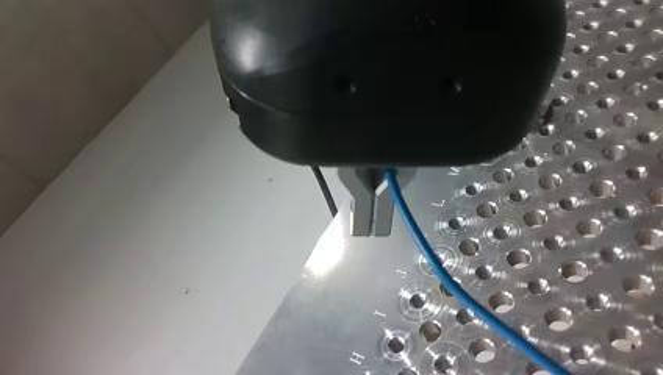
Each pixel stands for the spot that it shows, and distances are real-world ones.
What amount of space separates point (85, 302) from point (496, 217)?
57.70 inches

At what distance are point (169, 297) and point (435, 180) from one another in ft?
3.88

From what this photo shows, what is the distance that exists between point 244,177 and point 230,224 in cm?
18.3

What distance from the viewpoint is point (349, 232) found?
0.23 metres

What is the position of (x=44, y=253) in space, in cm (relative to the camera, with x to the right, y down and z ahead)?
(-102.0, 18.0, 166.5)

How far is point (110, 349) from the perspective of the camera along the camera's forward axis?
1.24m

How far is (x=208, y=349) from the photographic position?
1.11 meters

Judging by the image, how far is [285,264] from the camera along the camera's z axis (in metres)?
1.17

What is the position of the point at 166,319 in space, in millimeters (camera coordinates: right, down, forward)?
(-438, 302, 1226)

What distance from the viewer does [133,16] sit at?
222.2cm

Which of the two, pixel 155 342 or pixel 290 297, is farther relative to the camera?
pixel 155 342

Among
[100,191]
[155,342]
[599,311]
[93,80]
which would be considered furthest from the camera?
[93,80]

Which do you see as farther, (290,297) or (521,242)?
(290,297)

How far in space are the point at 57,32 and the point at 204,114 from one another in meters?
0.72

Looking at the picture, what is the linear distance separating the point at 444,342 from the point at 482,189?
7.4cm

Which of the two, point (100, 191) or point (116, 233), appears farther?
point (100, 191)

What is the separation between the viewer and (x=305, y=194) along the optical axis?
4.282 feet

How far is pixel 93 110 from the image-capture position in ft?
6.92

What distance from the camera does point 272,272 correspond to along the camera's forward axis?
1.18m

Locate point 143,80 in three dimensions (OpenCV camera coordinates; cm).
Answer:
(-93.8, -59.1, 231.0)

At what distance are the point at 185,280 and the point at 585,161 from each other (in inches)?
48.15

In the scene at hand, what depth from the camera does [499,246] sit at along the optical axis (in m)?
0.19

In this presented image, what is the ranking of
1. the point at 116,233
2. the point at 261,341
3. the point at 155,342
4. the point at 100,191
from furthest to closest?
the point at 100,191 > the point at 116,233 > the point at 155,342 > the point at 261,341
